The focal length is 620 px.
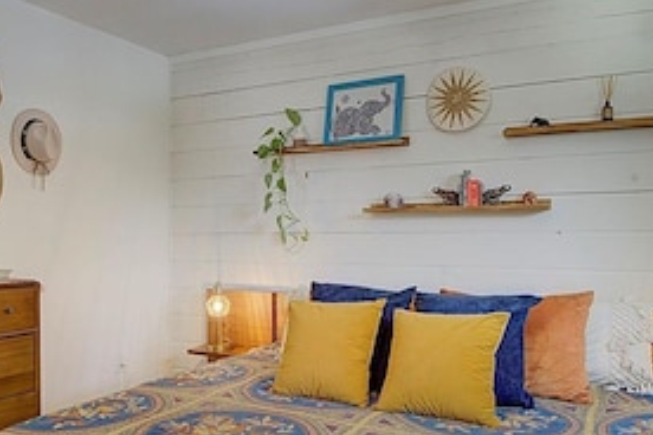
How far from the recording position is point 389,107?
12.3 feet

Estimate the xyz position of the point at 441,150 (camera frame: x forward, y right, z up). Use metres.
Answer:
(3.63, 0.64, 0.38)

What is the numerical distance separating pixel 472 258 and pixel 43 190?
2.45 metres

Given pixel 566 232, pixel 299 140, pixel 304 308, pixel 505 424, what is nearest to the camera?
pixel 505 424

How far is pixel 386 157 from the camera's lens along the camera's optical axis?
377 centimetres

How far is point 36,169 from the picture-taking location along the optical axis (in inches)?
134

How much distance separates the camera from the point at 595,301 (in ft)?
10.2

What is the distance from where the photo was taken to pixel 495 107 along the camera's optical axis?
11.5 feet

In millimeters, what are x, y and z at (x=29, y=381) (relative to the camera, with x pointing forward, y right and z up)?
(2843, -1433, -793)

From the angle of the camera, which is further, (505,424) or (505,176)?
(505,176)

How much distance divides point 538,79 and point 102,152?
258cm

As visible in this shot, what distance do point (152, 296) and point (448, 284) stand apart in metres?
2.03

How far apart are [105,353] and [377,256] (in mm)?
1815

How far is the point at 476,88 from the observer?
11.6ft

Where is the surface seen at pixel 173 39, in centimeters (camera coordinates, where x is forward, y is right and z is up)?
(407, -102, 117)

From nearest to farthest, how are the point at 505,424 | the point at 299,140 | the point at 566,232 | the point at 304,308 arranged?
1. the point at 505,424
2. the point at 304,308
3. the point at 566,232
4. the point at 299,140

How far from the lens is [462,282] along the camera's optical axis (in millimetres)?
3518

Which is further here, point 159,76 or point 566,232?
point 159,76

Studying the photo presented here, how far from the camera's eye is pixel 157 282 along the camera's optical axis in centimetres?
430

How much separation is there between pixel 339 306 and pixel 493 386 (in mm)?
687

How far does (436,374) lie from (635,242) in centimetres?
149

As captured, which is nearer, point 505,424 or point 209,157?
point 505,424

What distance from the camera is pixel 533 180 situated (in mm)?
3398
